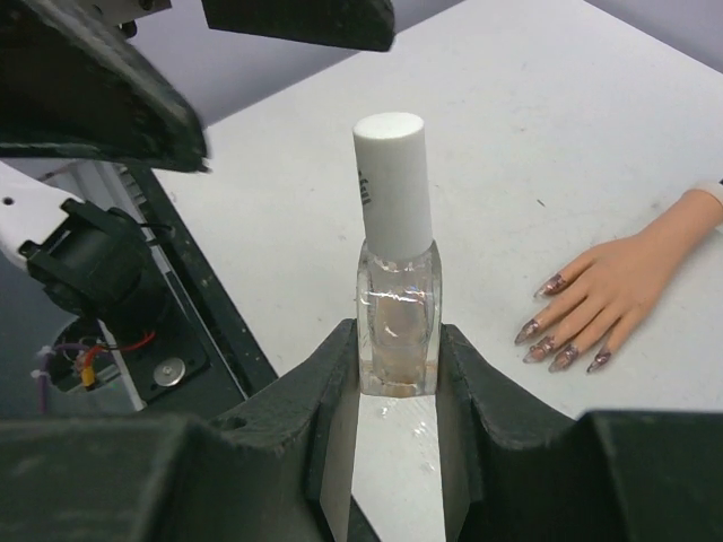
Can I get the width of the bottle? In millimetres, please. 18 millimetres
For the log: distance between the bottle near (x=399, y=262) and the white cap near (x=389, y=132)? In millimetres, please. 29 millimetres
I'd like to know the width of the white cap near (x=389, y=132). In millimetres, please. 15 millimetres
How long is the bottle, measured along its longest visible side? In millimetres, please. 65 millimetres
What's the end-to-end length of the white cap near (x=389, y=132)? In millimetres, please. 31 millimetres
